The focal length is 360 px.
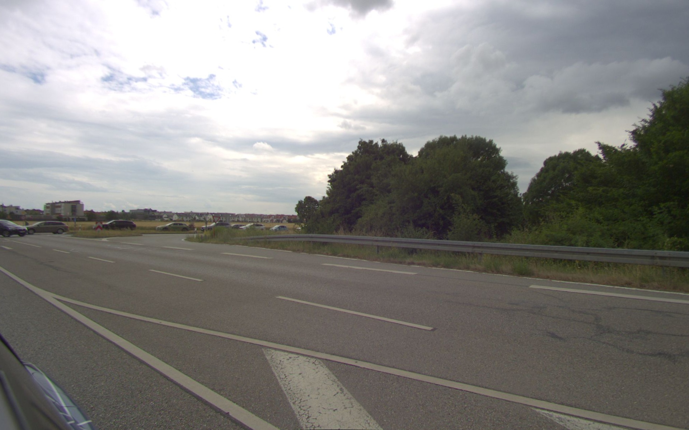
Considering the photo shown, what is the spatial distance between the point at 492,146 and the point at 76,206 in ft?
145

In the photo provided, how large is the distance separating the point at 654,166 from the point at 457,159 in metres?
7.55

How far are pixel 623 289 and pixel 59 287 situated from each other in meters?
11.9

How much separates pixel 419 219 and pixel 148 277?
13036 mm

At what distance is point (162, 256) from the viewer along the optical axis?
1499 cm

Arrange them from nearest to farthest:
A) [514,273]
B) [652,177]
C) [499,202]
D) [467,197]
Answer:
1. [514,273]
2. [652,177]
3. [467,197]
4. [499,202]

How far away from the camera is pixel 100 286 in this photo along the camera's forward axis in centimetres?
812

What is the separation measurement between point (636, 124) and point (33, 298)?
1847 cm

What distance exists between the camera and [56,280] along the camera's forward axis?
29.6ft

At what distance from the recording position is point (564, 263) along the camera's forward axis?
1006 centimetres

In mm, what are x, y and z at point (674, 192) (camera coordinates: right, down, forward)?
(11558, -700, 12360)

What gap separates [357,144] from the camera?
117 feet

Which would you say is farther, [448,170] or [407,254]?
[448,170]

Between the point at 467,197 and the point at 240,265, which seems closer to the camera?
the point at 240,265

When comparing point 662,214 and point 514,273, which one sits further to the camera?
point 662,214

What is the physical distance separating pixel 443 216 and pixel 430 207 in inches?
45.1

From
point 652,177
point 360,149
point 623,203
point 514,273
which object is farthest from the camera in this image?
point 360,149

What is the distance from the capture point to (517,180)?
1203 inches

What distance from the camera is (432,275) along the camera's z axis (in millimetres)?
9095

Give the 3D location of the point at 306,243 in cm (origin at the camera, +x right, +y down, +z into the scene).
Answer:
(-152, 134, 1655)

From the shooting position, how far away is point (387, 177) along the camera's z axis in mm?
24245

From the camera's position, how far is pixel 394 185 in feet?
61.7

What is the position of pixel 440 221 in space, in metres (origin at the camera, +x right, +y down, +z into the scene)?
(5.17, 0.38, 18.27)
